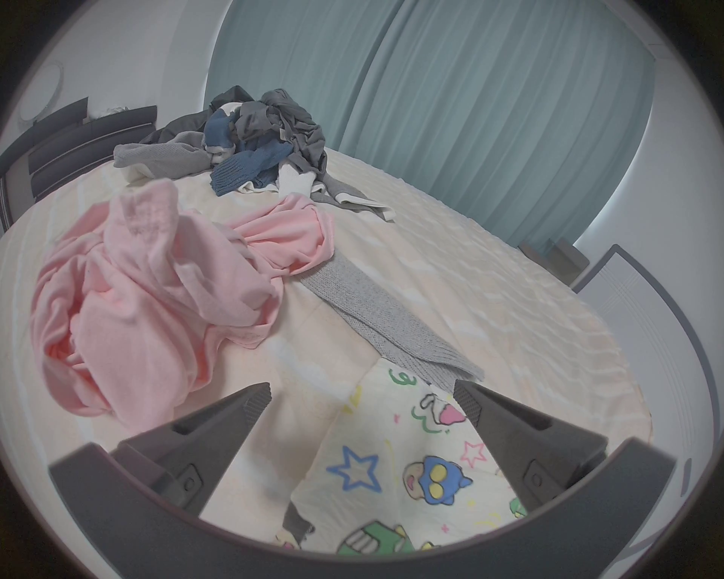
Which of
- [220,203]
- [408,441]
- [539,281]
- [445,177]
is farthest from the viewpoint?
[445,177]

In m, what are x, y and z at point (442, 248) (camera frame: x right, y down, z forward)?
(0.181, -0.091, 0.411)

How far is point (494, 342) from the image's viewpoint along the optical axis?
241 mm

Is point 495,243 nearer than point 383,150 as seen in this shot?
Yes

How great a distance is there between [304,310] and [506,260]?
0.729m

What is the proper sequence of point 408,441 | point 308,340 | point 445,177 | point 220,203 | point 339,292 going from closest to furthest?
1. point 408,441
2. point 308,340
3. point 339,292
4. point 220,203
5. point 445,177

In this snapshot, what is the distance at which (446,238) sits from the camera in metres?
0.471

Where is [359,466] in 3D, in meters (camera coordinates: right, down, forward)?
(-0.001, 0.101, 0.088)

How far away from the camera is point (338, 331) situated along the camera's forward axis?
0.574 feet

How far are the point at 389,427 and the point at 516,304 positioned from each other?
17.33 inches

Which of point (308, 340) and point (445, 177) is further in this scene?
point (445, 177)

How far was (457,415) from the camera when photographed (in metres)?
0.129

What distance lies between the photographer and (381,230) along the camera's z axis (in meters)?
0.342

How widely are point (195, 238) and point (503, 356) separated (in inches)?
12.65

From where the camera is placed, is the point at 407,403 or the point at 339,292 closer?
the point at 407,403

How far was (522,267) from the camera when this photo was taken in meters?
0.632

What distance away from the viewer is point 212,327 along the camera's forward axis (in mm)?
109

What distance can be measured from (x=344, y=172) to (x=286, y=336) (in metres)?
0.603

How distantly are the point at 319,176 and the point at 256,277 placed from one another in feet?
1.136

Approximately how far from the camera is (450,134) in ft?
2.806

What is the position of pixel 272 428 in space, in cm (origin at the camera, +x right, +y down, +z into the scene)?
(-5.7, 8.8, 10.1)

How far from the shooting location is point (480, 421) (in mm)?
64

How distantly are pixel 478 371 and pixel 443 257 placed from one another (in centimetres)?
26.1
